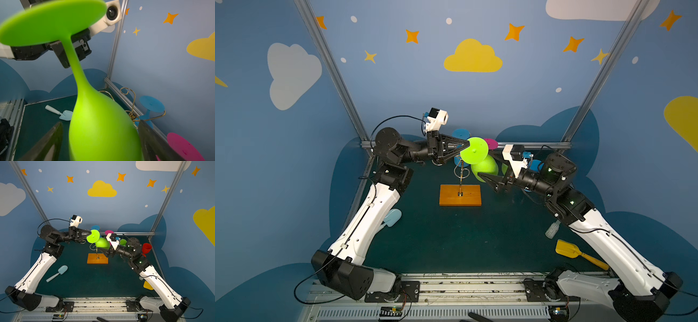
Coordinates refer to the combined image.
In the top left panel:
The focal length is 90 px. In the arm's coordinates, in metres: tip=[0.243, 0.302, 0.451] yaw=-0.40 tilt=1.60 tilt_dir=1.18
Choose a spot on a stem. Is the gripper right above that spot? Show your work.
Stem: at (75, 62)
Where the gripper would land: (97, 125)
Error right in the image ≈ -0.031 m
Error up in the image ≈ 0.013 m
Image right, in the arm's axes = (cos(yaw), sin(yaw)) = (cos(-0.40), sin(-0.40)) = (0.921, -0.389)
Image up, in the arm's axes = (-sin(yaw), cos(yaw)) = (0.389, 0.921)
Move = error right * image right + error up * image up = -0.031 * (0.921, -0.389) + 0.013 * (0.389, 0.921) = (-0.023, 0.024) m
New position = tip + move = (0.243, 0.302) + (-0.023, 0.024) = (0.220, 0.326) m
Distance to move = sqrt((-0.023)^2 + 0.024^2) = 0.033 m
Lined up (within 0.02 m)? 0.033 >= 0.02, so no
